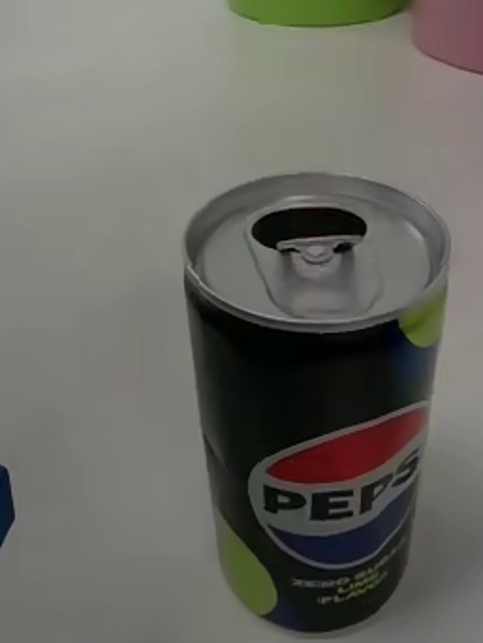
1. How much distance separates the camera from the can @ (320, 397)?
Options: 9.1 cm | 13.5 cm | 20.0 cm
13.5 cm
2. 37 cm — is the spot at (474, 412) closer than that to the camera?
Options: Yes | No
Yes
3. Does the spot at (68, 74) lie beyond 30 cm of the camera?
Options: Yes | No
Yes
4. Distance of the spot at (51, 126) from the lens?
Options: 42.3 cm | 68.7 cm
42.3 cm
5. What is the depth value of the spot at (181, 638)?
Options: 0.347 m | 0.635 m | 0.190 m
0.190 m
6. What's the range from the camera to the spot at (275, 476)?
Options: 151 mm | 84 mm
151 mm
